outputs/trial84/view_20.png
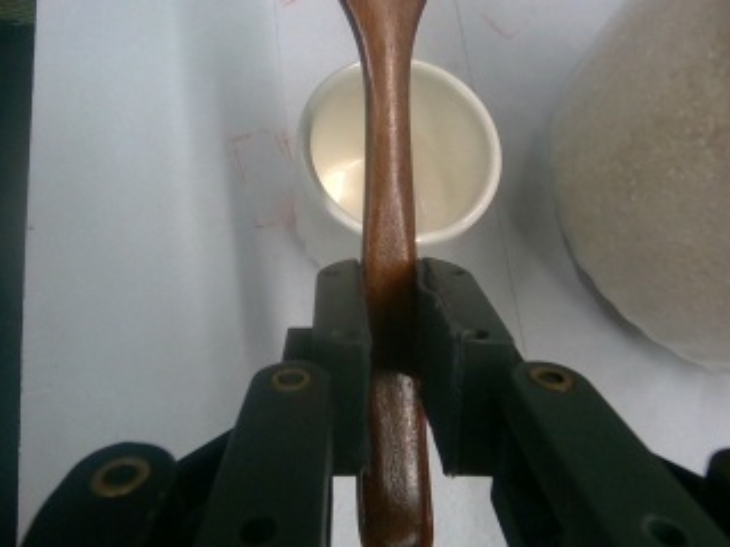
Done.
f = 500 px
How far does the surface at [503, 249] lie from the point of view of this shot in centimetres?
22.3 cm
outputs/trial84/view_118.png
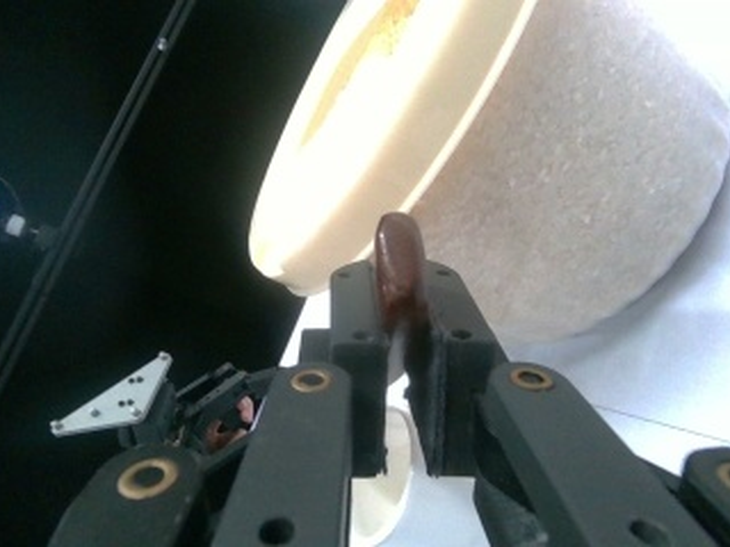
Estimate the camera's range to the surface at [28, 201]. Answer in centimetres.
101.4 cm
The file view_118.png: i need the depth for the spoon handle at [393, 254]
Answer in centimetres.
8.8 cm
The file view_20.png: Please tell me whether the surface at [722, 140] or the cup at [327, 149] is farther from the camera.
the cup at [327, 149]
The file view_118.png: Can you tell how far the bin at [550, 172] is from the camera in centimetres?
16.4 cm
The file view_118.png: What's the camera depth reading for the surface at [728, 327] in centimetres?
18.5 cm
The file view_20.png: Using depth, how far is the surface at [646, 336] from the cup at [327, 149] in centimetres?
14.9 cm
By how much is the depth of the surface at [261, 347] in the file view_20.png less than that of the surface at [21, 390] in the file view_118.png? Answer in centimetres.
80.2 cm
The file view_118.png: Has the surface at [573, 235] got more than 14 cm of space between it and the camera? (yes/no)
yes
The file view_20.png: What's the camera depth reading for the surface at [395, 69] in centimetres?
9.4 cm
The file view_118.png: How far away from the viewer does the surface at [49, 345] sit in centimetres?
102.2 cm
